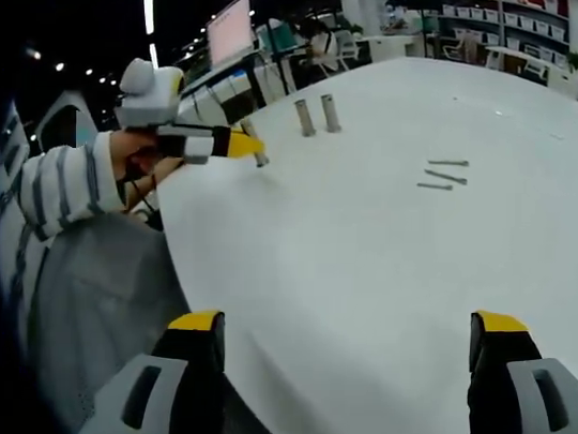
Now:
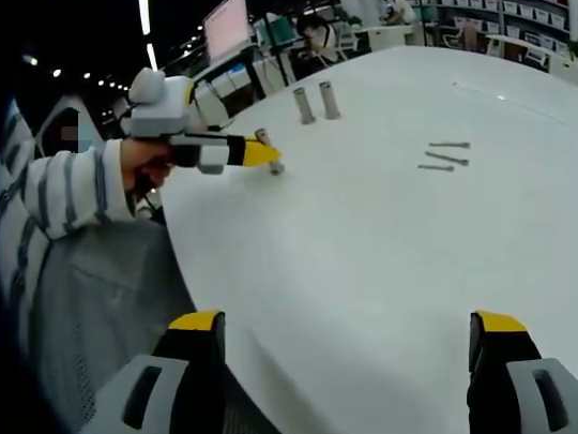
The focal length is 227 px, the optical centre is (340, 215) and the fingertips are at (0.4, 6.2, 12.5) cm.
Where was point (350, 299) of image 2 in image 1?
[348, 310]
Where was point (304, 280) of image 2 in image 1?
[302, 289]
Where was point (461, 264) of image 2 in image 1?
[459, 279]
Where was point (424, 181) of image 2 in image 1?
[422, 198]
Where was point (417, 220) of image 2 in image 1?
[416, 237]
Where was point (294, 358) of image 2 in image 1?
[293, 365]
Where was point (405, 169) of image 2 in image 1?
[404, 186]
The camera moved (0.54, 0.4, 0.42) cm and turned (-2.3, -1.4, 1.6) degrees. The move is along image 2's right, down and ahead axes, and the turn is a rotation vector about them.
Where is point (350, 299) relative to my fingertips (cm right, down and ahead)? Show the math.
Same point in image 1: (348, 310)
Lens distortion: small
Without the rotation = (348, 310) rotated by (2.3, 1.4, -1.6) degrees = (356, 299)
Disparity in x = 356 - 350 = 6 px, too small to triangulate
Depth ~ 15.5 cm
Right of the camera ~ 0.7 cm
Down from the camera ~ 6.0 cm
Offset = (right, down, depth) - fingertips = (0.7, 6.0, 15.5) - (0.4, 6.2, 12.5) = (0.3, -0.2, 3.0) cm
Would closing now pinch that exact spot? no
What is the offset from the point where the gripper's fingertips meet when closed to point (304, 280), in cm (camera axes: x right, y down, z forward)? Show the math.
Same point in image 1: (302, 289)
Lens distortion: small
Without the rotation = (302, 289) rotated by (2.3, 1.4, -1.6) degrees = (310, 280)
Disparity in x = 310 - 304 = 6 px, too small to triangulate
Depth ~ 17.4 cm
Right of the camera ~ -2.9 cm
Down from the camera ~ 5.2 cm
Offset = (right, down, depth) - fingertips = (-2.9, 5.2, 17.4) - (0.4, 6.2, 12.5) = (-3.3, -1.0, 4.9) cm
Would closing now pinch that exact spot? no
